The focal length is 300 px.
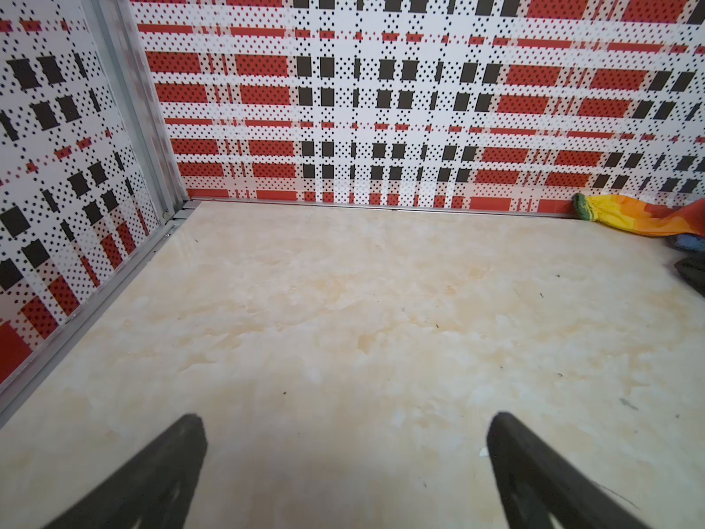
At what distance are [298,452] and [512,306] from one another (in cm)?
24.1

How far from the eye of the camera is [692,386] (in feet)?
0.81

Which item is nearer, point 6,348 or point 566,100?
point 6,348

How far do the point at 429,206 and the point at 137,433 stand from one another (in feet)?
1.53

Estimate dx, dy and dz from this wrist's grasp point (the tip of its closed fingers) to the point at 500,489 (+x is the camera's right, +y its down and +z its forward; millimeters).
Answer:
(46, 11, -6)

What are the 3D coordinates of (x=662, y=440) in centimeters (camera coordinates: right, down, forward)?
(21.7, 11.5, 21.5)

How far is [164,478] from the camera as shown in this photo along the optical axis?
0.251 ft

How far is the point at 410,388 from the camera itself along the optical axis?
234mm

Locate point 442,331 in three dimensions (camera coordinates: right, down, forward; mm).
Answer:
(83, 58, 280)

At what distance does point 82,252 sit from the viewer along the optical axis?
0.34 meters

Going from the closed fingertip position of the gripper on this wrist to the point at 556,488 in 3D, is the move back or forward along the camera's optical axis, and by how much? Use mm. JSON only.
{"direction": "back", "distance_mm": 28}

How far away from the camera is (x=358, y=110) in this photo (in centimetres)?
42.9

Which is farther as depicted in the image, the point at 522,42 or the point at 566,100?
the point at 566,100

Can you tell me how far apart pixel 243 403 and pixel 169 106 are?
407mm

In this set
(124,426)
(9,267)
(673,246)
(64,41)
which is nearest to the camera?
(124,426)

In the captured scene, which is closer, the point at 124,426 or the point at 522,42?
the point at 124,426

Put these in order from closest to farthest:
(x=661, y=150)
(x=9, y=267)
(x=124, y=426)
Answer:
(x=124, y=426) → (x=9, y=267) → (x=661, y=150)

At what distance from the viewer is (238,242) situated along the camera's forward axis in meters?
0.37

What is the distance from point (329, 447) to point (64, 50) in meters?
0.45

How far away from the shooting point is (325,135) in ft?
1.47

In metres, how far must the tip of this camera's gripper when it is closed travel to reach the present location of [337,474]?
0.12

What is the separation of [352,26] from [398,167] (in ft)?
0.62

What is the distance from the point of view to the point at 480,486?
186mm

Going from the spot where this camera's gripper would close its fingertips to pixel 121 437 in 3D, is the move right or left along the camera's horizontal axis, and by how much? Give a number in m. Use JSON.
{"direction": "left", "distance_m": 0.151}

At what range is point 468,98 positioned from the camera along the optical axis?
0.42 metres

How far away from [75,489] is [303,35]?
0.46m

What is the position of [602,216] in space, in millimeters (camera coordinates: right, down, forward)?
(360, -65, 440)
